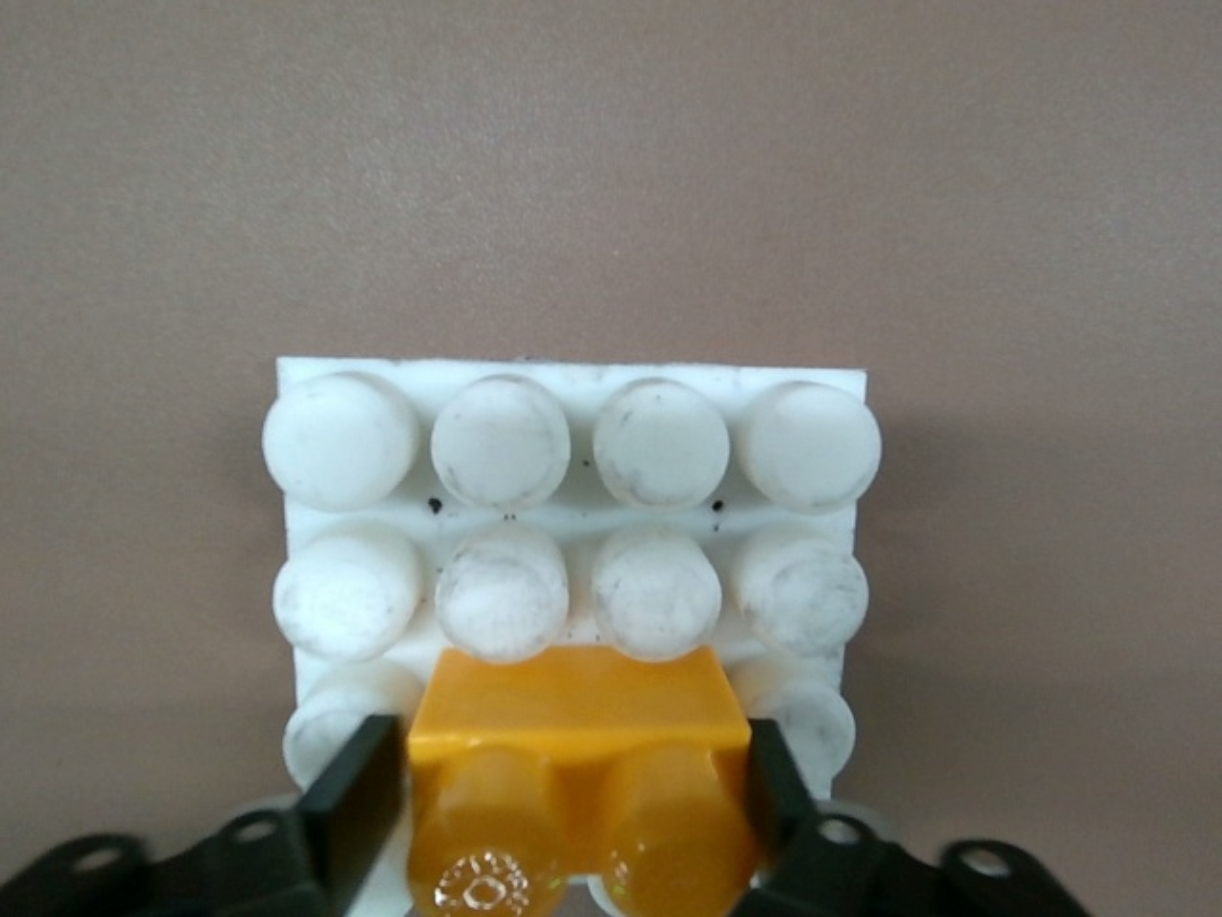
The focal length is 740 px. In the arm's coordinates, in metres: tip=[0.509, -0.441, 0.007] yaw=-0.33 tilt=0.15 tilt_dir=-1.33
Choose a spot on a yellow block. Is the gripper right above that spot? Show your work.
Yellow block: at (575, 755)
Where the gripper would land: (570, 746)
Error right in the picture ~ 0.001 m
Error up in the picture ~ 0.016 m
Picture right, in the arm's axes = (cos(yaw), sin(yaw)) = (cos(-0.33), sin(-0.33)) = (0.946, -0.324)
Picture up, in the arm's axes = (-sin(yaw), cos(yaw)) = (0.324, 0.946)
Move = error right * picture right + error up * picture up = 0.001 * (0.946, -0.324) + 0.016 * (0.324, 0.946) = (0.006, 0.015) m
New position = tip + move = (0.509, -0.441) + (0.006, 0.015) = (0.515, -0.426) m
Distance to move = sqrt(0.006**2 + 0.015**2) = 0.016 m
Lined up (within 0.02 m)? 0.016 < 0.02, so yes
